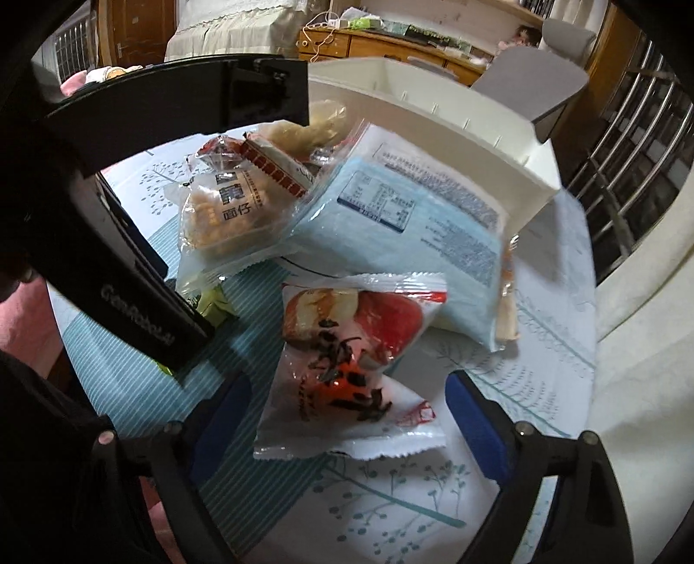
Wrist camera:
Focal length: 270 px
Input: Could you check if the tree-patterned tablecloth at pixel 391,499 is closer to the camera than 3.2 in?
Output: no
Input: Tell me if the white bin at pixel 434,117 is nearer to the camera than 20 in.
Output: yes
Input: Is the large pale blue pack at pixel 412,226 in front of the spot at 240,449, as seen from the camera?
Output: no
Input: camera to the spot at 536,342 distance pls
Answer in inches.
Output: 8.0 in.
